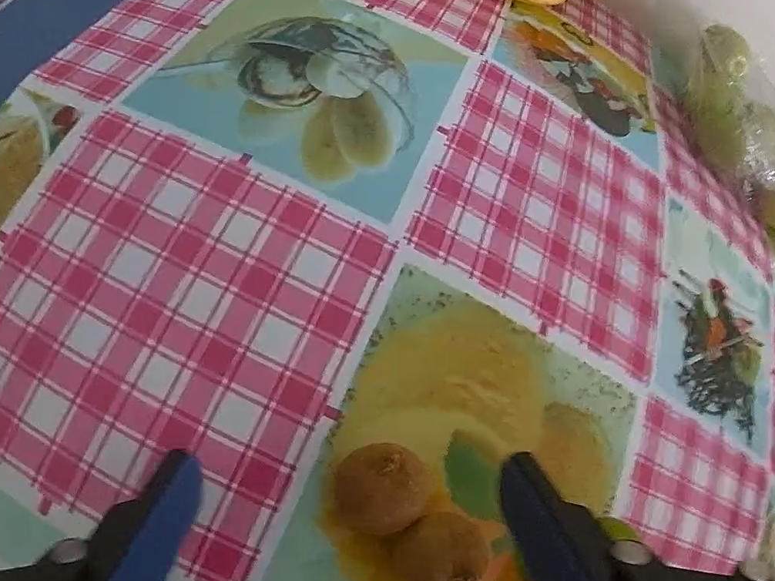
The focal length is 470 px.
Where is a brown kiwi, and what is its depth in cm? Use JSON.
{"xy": [384, 485], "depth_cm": 11.4}
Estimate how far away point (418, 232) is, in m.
0.16
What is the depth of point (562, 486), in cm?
14.7
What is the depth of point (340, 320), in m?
0.15
